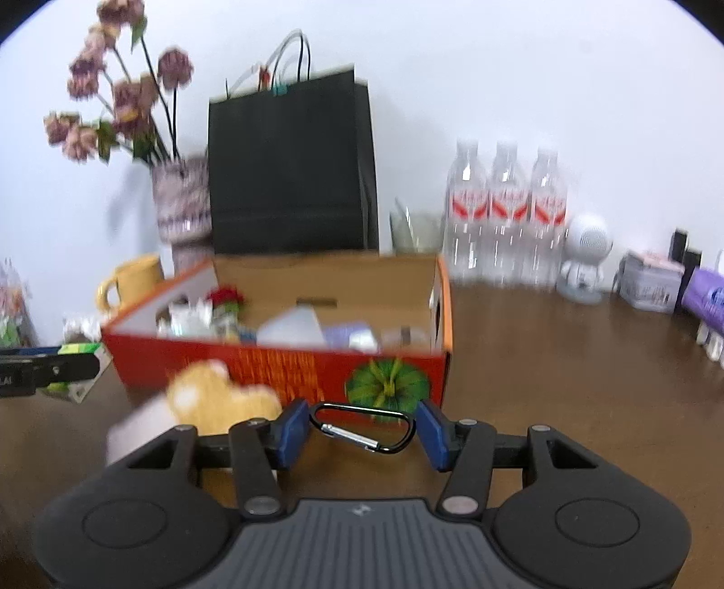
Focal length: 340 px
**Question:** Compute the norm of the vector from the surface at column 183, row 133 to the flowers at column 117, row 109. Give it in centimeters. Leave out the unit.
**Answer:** 22.9

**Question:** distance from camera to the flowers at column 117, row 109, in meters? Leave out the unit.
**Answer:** 0.319

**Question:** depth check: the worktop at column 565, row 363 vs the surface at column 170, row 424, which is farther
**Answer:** worktop at column 565, row 363

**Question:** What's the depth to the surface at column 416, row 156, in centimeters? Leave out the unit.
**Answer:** 48.4

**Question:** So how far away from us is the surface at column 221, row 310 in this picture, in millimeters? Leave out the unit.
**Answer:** 388

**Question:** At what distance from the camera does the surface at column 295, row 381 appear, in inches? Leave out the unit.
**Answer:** 9.2

